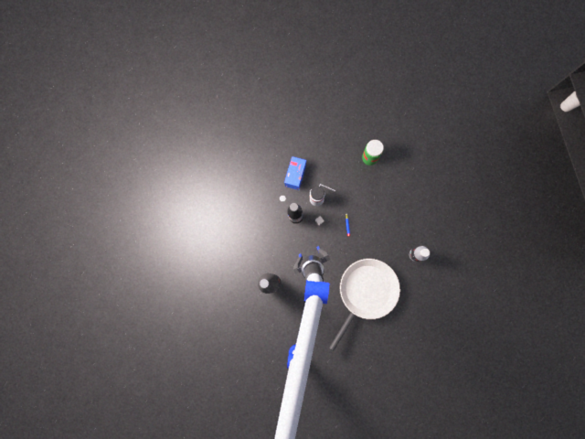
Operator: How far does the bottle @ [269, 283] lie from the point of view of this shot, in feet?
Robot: approximately 4.6 ft
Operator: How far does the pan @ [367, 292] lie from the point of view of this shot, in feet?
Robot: approximately 5.3 ft
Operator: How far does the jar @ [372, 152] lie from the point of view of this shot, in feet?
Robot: approximately 5.2 ft
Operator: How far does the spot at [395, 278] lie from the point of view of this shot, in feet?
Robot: approximately 5.2 ft
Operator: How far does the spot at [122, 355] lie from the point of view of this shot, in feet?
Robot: approximately 5.4 ft
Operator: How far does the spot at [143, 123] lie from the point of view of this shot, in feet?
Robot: approximately 5.9 ft
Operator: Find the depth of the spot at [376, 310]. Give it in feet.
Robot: approximately 5.3 ft
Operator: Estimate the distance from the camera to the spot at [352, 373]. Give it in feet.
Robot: approximately 5.2 ft
